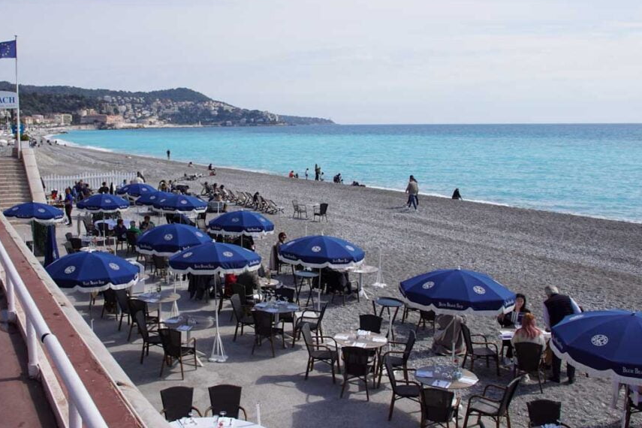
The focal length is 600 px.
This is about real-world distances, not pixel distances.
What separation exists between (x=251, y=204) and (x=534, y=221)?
13281 mm

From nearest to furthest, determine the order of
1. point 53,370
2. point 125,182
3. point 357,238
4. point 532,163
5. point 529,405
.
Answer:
point 53,370, point 529,405, point 357,238, point 125,182, point 532,163

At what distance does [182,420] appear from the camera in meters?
5.79

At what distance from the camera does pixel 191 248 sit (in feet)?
35.7

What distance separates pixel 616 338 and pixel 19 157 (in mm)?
24883

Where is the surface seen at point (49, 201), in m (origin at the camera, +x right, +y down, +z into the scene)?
(-11.71, -0.53, 25.59)

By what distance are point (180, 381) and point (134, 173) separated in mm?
27037

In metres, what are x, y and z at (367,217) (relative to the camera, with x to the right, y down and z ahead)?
(2.13, 0.15, 27.54)

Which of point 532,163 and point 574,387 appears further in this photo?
point 532,163

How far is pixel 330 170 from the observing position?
75.0 meters

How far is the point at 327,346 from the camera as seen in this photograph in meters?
9.06

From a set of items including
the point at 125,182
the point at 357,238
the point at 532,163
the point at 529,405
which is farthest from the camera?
the point at 532,163

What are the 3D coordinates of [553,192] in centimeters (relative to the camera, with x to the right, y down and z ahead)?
(1948, -180, 5087)

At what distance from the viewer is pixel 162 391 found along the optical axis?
646 cm

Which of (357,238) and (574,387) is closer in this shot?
(574,387)

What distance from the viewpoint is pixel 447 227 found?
25205mm

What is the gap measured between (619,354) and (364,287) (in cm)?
805

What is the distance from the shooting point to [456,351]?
975 centimetres

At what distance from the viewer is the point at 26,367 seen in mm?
3751

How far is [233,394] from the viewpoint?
664cm

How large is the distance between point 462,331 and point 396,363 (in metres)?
1.39

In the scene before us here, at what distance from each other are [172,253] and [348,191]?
1132 inches

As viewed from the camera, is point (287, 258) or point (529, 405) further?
point (287, 258)
